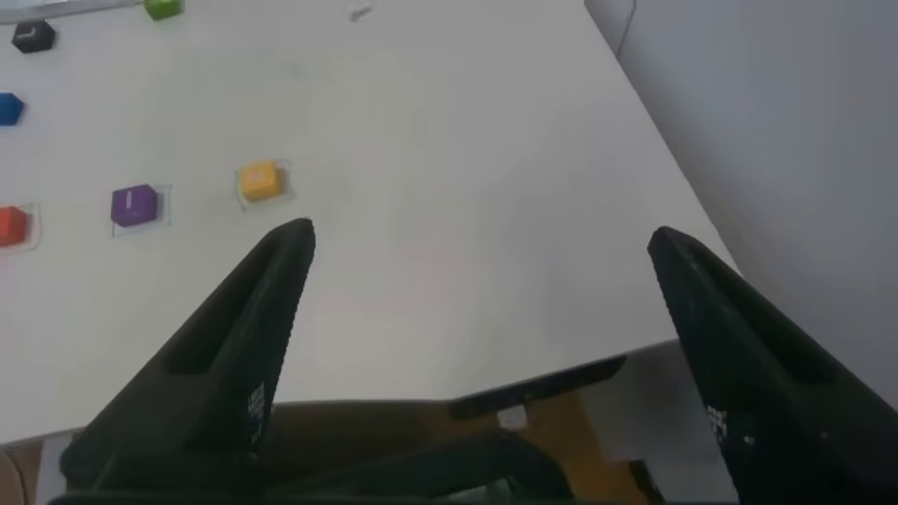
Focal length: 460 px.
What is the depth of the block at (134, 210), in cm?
41.0
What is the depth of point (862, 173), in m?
0.277
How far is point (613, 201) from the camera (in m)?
0.385
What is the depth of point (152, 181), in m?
0.412
